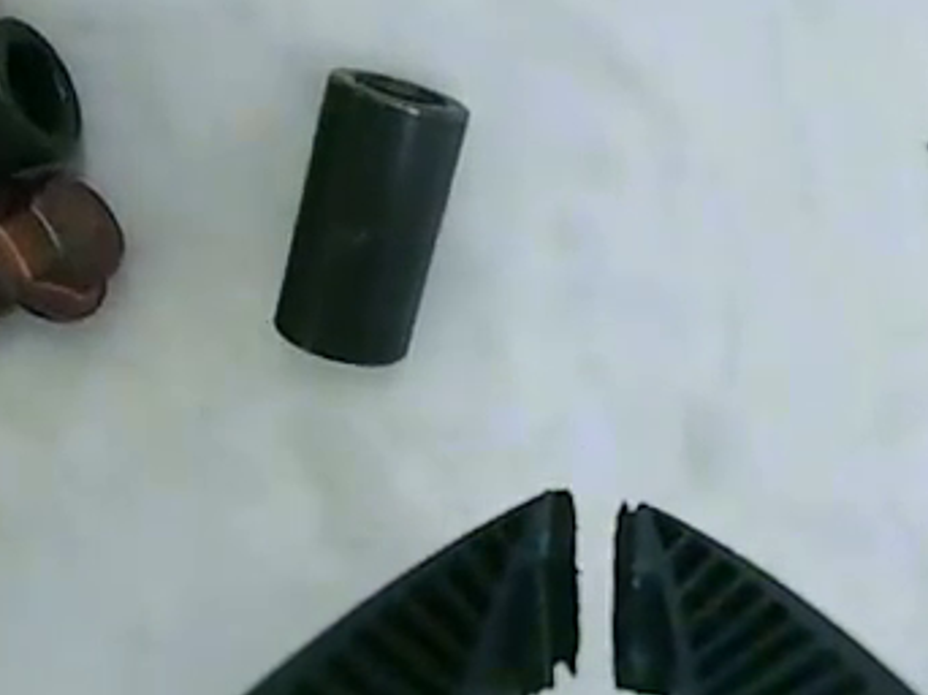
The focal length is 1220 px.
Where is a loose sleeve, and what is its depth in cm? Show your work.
Pixel: (367, 218)
Edges: (302, 203), (439, 237)
Size in the image = √((439 - 302)² + (237 - 203)²) = 141 px
True size ≈ 1.7 cm
Distance from the camera = focal length × true size / size in the image = 1220 × 1.7 / 141 = 14.7 cm
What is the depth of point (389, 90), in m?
0.147
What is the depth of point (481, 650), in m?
0.107
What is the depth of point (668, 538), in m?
0.121
